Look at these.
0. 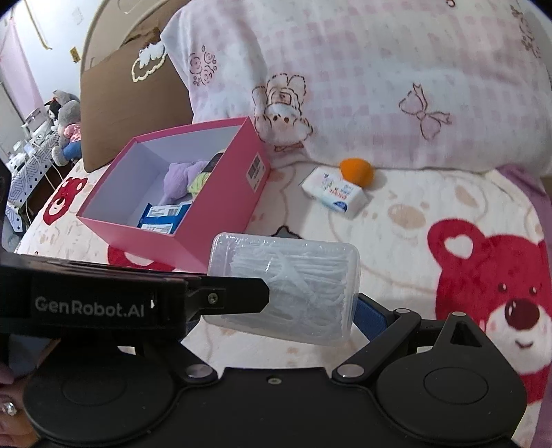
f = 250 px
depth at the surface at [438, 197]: 28 cm
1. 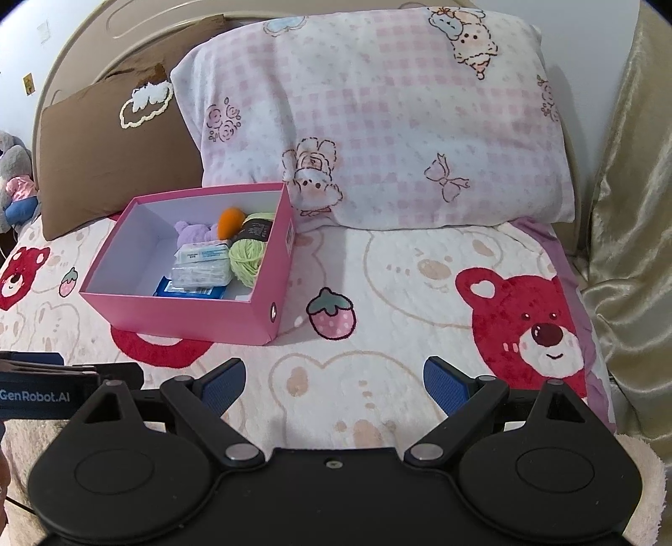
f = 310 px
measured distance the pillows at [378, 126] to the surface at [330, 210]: 15 cm
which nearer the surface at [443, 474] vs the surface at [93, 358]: the surface at [443, 474]
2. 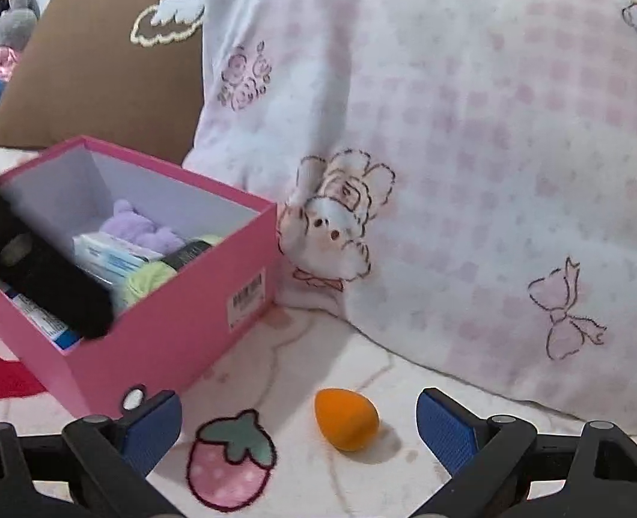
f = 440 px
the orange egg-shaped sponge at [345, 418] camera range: 28 cm
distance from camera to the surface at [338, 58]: 38 cm
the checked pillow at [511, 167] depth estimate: 33 cm
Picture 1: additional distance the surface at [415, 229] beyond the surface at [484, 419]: 41 cm
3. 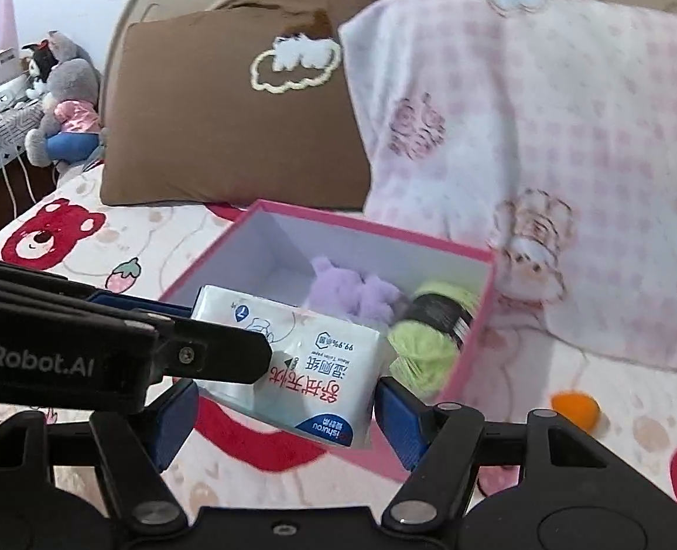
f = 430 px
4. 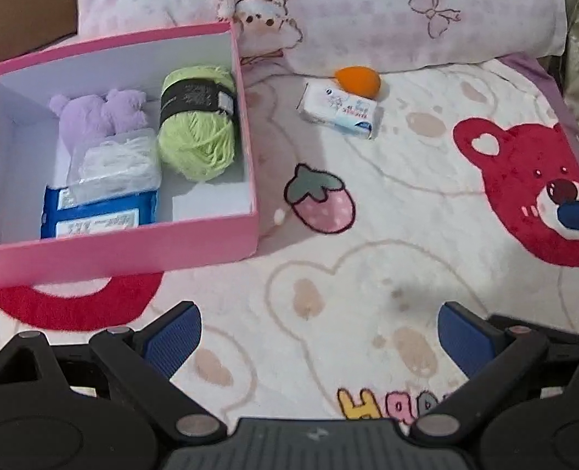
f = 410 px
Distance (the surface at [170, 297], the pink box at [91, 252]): 9 cm
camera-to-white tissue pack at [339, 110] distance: 44 cm
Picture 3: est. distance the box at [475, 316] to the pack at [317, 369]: 25 cm
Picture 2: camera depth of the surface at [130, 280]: 32 cm
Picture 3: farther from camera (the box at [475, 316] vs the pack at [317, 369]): the box
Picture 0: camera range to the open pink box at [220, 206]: 30 cm
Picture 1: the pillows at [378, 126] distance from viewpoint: 42 cm
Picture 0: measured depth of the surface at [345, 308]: 12 cm
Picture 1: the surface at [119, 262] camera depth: 41 cm
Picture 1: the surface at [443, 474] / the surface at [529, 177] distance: 50 cm
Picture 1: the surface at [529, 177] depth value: 40 cm
